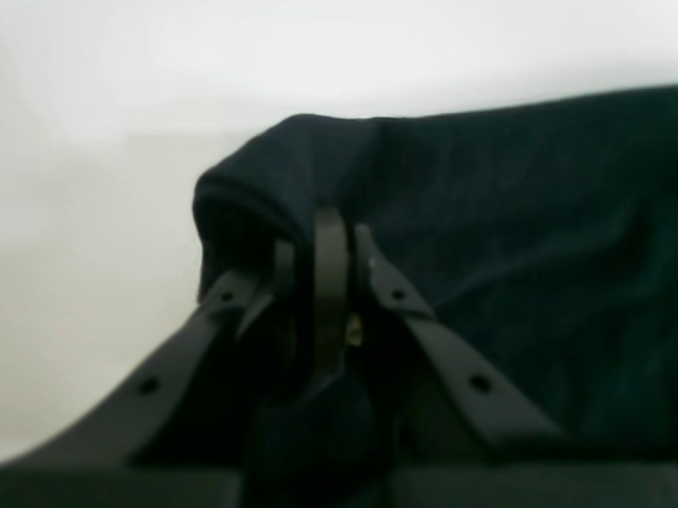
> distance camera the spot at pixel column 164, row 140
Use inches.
Approx. 6.5 inches
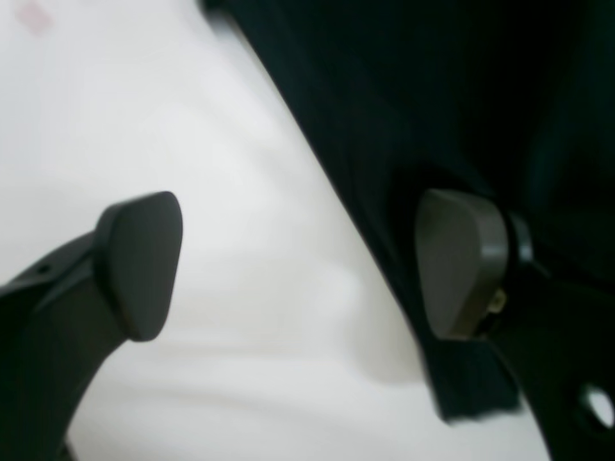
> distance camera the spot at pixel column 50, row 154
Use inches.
Approx. 10.8 inches
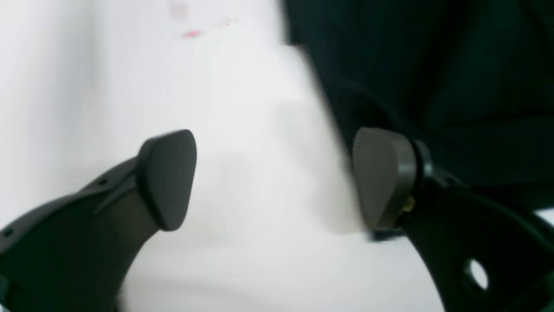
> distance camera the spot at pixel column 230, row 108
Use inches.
Approx. 11.2 inches
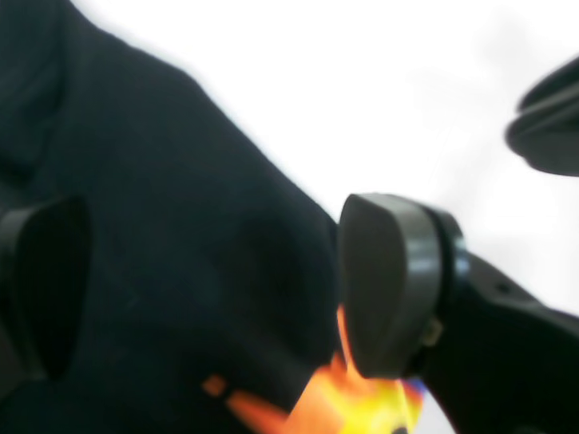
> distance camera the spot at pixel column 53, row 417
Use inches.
Approx. 5.8 inches
